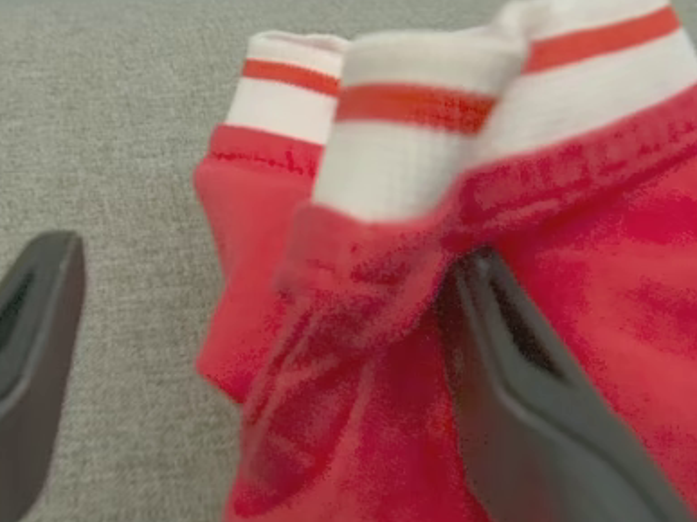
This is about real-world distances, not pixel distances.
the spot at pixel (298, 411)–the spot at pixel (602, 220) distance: 4.7 centimeters
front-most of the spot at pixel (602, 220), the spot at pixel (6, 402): the spot at pixel (6, 402)
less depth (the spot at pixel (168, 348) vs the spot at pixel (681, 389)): the spot at pixel (681, 389)
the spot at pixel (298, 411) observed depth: 8.5 centimeters
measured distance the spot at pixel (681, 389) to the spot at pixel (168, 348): 11.0 centimeters
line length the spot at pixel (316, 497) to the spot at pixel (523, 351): 2.5 centimeters
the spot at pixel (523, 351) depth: 9.2 centimeters
